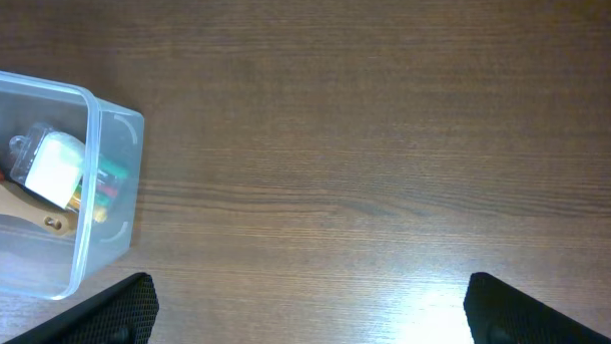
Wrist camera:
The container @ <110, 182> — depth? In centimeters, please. Somewhere near 31.9 cm.
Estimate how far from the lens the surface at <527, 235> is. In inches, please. Around 13.8 in.
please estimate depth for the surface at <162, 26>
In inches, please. Looks like 14.1 in.
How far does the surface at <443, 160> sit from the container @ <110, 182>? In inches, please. 13.5 in or so.
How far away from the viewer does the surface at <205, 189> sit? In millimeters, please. Depth: 367 mm.
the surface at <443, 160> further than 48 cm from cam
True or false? false
